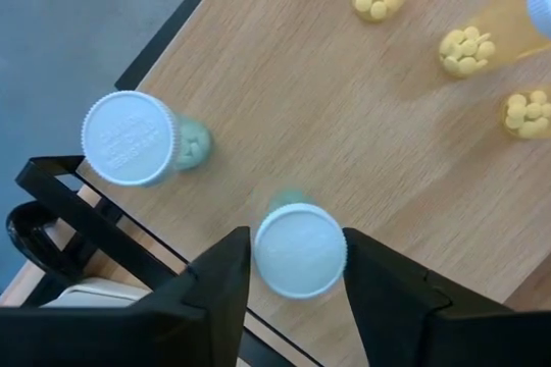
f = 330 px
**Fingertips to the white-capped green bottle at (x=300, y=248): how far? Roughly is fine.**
Looks like 2 cm.

